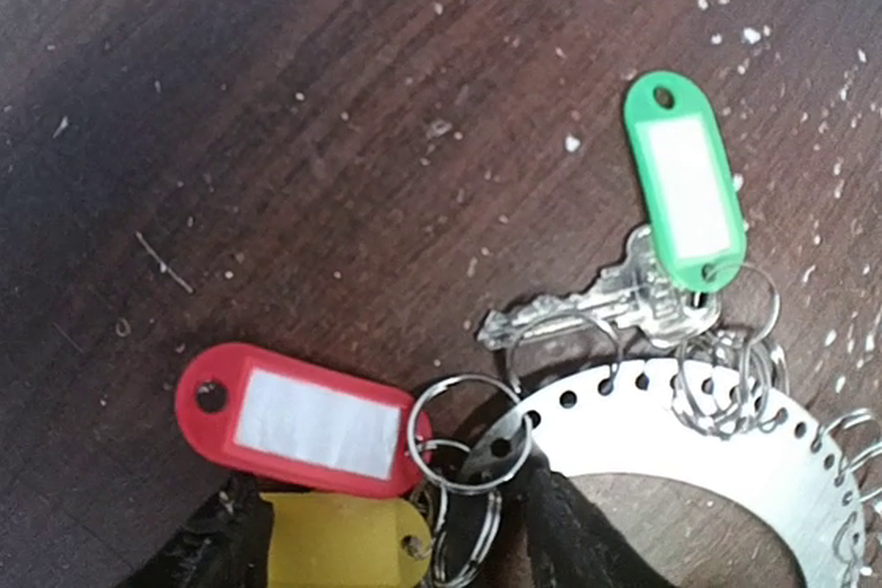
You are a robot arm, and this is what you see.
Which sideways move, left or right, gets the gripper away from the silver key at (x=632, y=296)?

left

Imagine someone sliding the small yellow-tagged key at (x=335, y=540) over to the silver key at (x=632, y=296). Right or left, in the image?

right

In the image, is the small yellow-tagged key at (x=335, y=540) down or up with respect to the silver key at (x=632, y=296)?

down

